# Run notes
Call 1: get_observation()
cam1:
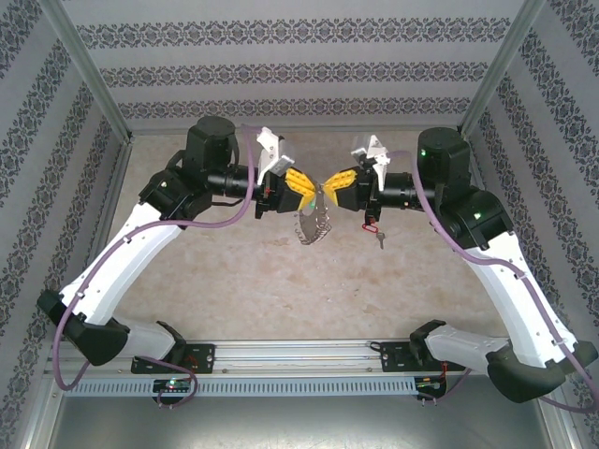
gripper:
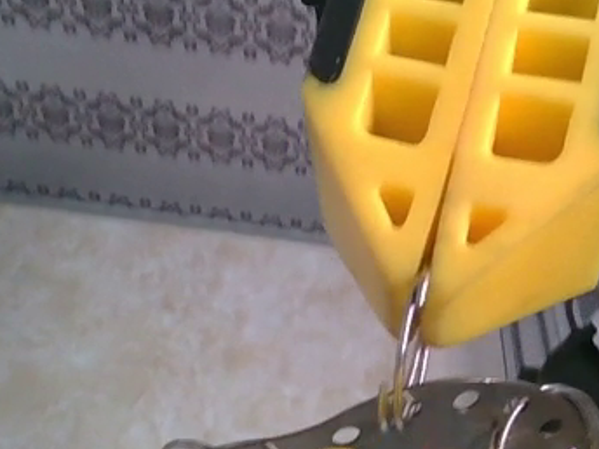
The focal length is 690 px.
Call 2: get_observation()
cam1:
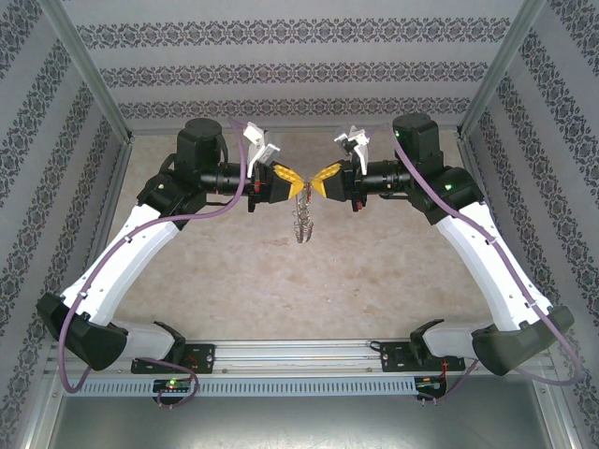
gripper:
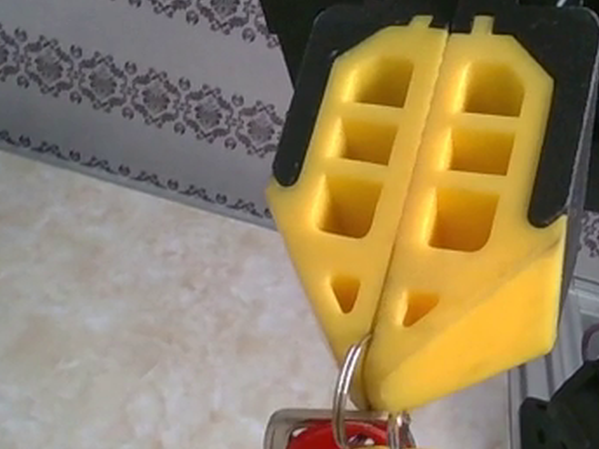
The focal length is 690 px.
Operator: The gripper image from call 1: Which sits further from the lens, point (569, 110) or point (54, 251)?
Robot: point (54, 251)
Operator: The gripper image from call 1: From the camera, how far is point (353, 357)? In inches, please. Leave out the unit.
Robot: 24.9
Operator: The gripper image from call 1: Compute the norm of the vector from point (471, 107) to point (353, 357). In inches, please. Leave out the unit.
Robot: 21.8
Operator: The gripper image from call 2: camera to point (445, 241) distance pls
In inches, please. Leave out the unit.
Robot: 4.4
